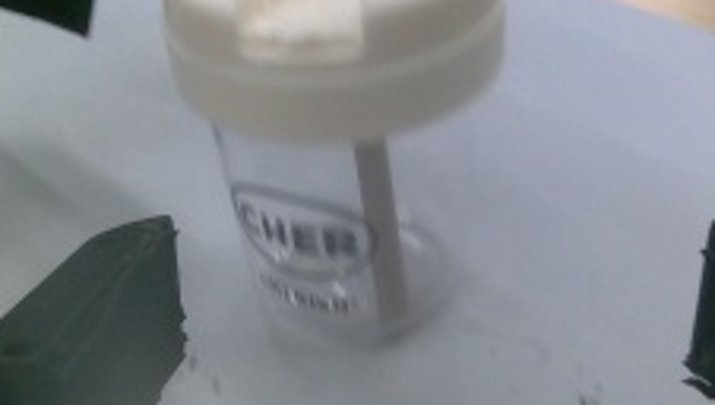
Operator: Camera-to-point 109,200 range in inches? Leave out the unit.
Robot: 10.8
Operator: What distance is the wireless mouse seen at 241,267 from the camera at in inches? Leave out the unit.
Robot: Not in the image.
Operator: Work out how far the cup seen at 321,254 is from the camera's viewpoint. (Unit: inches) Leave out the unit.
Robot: 7.2
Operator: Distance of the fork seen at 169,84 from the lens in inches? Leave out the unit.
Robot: No fork visible.
